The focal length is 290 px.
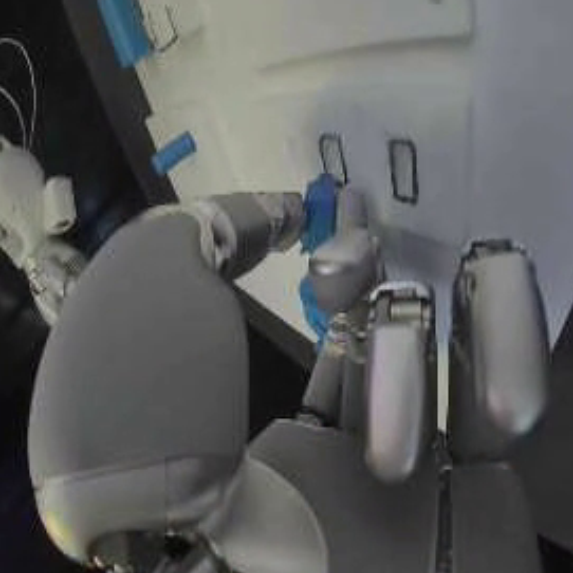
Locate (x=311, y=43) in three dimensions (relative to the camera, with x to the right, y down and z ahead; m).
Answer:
(0.010, -0.078, 0.100)

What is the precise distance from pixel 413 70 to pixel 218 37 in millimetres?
113

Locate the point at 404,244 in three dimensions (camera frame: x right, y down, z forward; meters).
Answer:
(0.056, -0.016, 0.131)

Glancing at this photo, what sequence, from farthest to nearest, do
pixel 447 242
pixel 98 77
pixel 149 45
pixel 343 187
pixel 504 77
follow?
1. pixel 98 77
2. pixel 149 45
3. pixel 343 187
4. pixel 447 242
5. pixel 504 77

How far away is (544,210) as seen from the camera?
7.4 cm

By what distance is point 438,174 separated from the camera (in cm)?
9.8

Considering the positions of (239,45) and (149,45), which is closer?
(239,45)

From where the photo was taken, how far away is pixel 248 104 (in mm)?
156

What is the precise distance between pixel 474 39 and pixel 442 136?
0.100 feet

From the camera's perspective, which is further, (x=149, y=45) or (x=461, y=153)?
(x=149, y=45)

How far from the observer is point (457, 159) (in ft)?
0.292

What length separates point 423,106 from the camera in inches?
3.43

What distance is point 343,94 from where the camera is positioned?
0.108 metres

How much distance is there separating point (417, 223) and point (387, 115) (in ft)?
0.131

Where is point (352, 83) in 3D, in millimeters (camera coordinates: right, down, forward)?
(27, -65, 103)

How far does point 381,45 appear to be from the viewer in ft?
0.281

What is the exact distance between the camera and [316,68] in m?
0.111

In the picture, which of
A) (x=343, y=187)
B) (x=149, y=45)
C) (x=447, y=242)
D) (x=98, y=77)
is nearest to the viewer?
(x=447, y=242)

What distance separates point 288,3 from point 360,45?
0.035 m

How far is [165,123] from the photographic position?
25.2cm

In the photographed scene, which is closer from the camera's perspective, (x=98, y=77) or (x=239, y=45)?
(x=239, y=45)

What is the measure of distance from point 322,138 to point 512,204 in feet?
0.282
